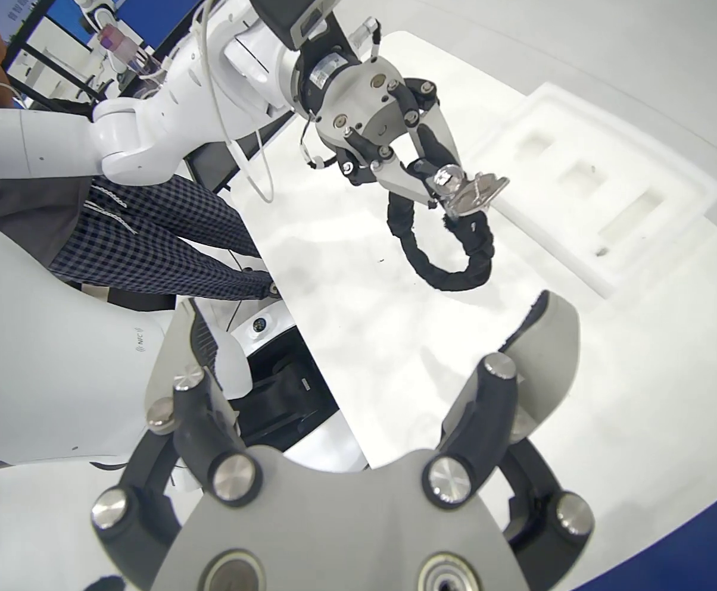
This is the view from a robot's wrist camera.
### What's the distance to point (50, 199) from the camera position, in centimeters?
approximately 54.5 cm

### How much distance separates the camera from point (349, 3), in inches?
approximately 69.9 in

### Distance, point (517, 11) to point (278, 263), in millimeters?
approximately 1772 mm

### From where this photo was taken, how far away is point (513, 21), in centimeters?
approximately 124.3 cm

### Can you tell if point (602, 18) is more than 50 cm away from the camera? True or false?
true

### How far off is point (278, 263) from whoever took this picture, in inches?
approximately 24.5 in

